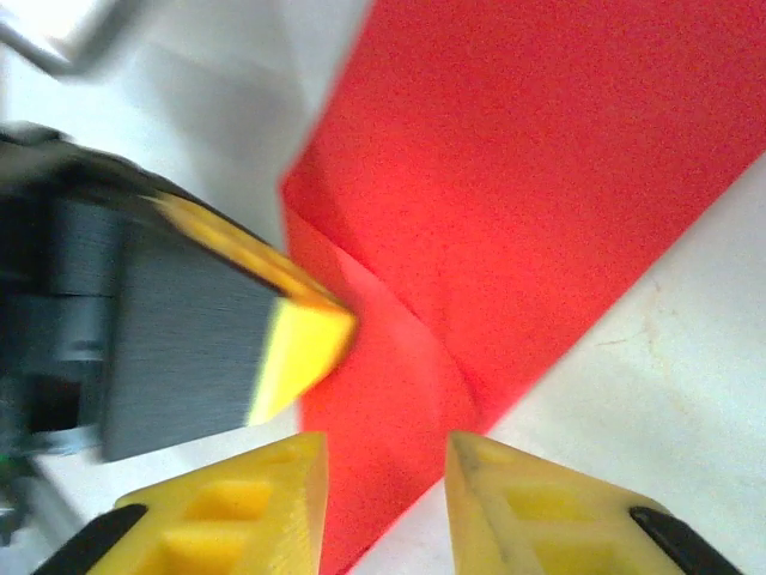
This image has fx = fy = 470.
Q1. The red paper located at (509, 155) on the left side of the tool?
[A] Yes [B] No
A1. [B] No

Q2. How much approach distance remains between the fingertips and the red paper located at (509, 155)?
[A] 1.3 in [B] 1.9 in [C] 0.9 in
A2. [B] 1.9 in

